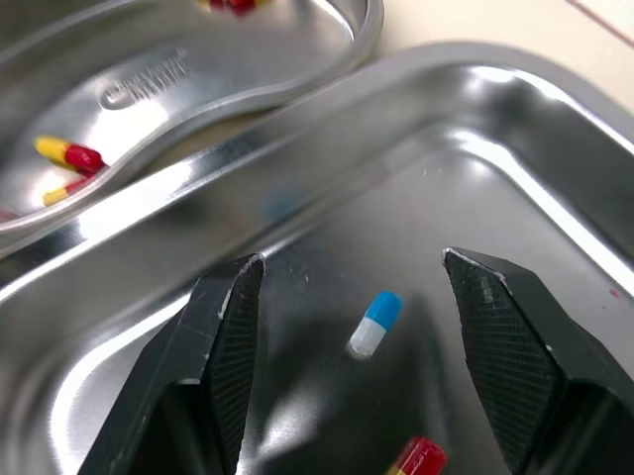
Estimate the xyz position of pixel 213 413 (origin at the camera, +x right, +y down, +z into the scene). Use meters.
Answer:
(-0.017, 0.028, 0.061)

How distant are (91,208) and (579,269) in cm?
14.3

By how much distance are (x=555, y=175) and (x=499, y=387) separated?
82 mm

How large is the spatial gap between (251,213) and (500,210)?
8.2 centimetres

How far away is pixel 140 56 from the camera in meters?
0.162

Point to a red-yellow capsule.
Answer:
[416, 460]

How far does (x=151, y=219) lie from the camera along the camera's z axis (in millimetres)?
104

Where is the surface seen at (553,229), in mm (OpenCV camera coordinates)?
(77, -3, 125)

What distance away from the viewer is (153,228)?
0.105 m

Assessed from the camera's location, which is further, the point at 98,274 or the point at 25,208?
the point at 25,208

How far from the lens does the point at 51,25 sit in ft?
0.529

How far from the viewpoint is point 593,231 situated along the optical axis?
0.120 m

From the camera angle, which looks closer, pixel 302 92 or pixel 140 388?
pixel 140 388

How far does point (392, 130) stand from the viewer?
0.131 meters

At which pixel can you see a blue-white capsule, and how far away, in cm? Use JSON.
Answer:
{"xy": [375, 323], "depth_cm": 10.9}

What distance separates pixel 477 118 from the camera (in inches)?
5.16

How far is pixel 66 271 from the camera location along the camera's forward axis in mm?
99

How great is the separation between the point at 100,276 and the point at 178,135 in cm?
4.8

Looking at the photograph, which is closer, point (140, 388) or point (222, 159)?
point (140, 388)
